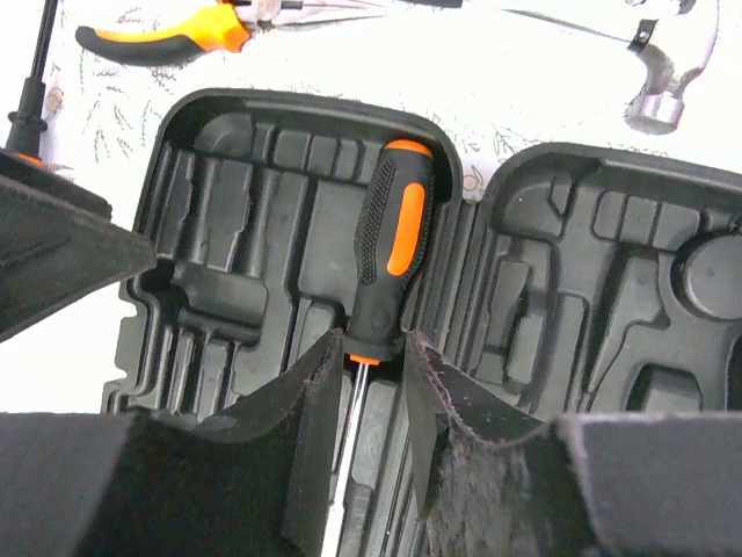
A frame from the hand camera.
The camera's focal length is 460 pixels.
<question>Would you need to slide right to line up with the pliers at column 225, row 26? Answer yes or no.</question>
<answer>No</answer>
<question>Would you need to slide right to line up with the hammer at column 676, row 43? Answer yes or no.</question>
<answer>Yes</answer>
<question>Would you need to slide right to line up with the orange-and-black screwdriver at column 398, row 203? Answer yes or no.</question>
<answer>Yes</answer>
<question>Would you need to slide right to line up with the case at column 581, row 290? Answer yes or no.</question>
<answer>Yes</answer>
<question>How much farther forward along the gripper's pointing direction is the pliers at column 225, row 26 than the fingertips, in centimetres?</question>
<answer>15.0 cm</answer>
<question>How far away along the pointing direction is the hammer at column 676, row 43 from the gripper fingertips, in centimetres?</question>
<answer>11.5 cm</answer>
